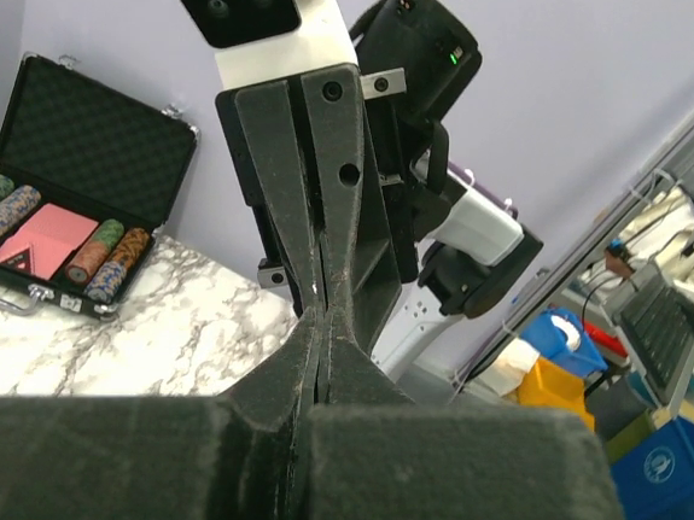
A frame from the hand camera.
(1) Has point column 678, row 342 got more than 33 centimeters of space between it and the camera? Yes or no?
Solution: yes
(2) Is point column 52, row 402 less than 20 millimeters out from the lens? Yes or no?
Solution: no
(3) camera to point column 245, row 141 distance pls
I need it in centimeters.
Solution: 19.8 centimeters
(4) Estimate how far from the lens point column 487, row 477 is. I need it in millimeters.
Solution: 30 millimeters
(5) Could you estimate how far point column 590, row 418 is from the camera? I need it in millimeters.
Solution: 1022 millimeters
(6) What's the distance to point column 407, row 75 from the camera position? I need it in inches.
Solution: 10.1 inches
